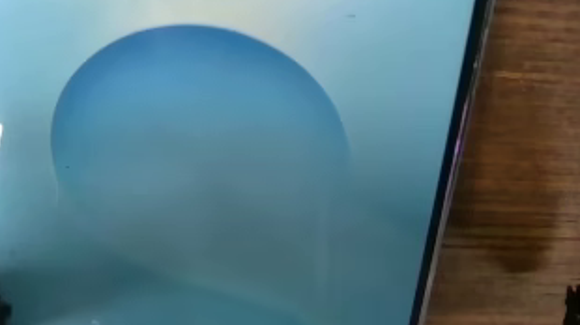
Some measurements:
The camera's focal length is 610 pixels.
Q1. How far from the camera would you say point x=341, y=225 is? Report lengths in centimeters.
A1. ~9.2 cm.

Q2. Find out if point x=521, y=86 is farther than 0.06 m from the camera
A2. Yes.

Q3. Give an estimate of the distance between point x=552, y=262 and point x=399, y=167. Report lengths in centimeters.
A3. ~4.0 cm.

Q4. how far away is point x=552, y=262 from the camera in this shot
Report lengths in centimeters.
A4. ~10.7 cm.

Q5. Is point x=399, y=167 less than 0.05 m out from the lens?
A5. No.

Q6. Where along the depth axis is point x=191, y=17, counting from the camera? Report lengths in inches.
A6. ~2.9 in.

